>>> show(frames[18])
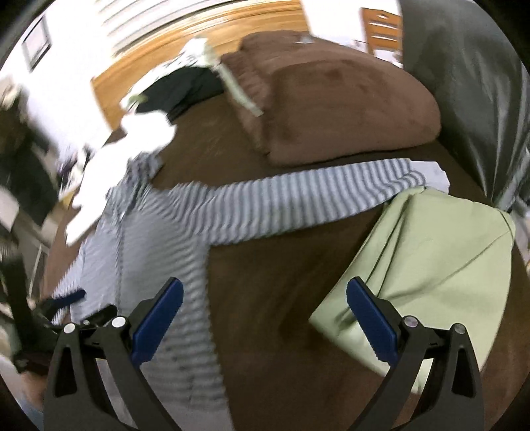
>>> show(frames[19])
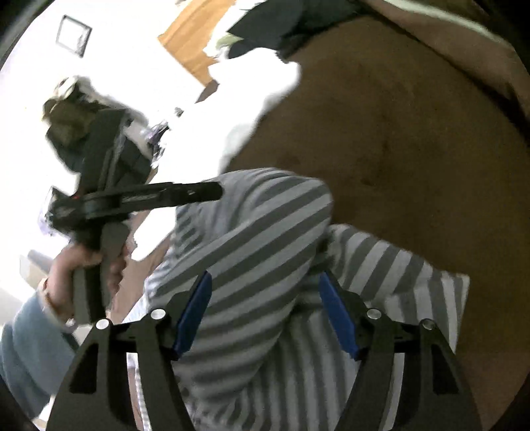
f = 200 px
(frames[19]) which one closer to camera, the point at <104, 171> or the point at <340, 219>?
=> the point at <104, 171>
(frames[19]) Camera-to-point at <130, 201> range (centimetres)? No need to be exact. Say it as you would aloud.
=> twelve centimetres
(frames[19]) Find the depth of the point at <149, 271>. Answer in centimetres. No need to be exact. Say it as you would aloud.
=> forty centimetres
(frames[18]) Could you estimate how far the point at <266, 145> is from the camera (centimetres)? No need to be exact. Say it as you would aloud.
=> forty-one centimetres
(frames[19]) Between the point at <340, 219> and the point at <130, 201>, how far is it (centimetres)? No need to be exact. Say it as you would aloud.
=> eighteen centimetres
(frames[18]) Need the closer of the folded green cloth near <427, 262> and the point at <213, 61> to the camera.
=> the folded green cloth near <427, 262>
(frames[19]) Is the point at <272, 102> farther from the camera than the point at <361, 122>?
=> yes
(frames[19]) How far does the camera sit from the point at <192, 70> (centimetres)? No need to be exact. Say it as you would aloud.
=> eighty-five centimetres
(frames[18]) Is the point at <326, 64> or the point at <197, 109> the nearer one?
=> the point at <326, 64>
